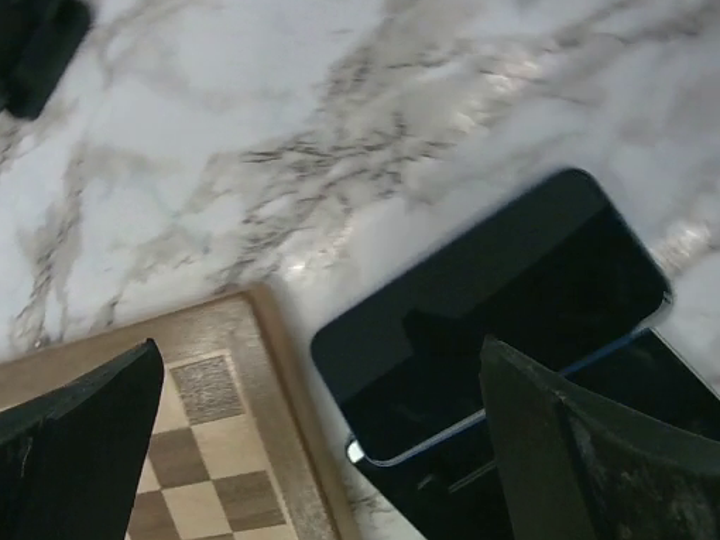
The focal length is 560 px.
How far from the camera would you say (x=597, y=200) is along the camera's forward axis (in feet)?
0.726

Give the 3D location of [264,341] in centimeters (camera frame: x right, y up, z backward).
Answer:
(-4.4, -3.3, -25.1)

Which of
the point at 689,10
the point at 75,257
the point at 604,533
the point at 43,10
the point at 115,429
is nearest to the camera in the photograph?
the point at 604,533

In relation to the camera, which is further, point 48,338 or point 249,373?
point 48,338

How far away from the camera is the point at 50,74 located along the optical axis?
27.0 centimetres

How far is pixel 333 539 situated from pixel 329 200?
0.529ft

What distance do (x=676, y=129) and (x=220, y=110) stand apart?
7.70 inches

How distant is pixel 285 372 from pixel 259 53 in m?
0.147

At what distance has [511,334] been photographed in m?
0.233

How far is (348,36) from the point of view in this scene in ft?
0.795

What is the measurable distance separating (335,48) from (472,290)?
121 mm

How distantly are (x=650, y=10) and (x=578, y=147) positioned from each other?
0.184ft

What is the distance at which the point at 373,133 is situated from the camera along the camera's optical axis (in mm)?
248

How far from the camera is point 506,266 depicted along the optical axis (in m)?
0.233

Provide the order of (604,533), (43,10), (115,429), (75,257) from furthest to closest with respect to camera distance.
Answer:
(75,257) > (43,10) > (115,429) > (604,533)

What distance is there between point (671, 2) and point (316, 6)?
14.1cm

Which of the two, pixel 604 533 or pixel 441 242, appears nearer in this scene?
pixel 604 533

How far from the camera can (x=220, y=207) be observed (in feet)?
0.883

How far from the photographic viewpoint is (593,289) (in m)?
0.223

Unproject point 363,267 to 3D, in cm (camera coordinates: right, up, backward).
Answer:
(0.1, 0.1, -26.0)

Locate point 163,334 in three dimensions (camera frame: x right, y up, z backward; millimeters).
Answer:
(-94, -31, -261)

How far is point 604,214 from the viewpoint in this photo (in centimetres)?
22.0

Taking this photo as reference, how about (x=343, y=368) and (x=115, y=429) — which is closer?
(x=115, y=429)
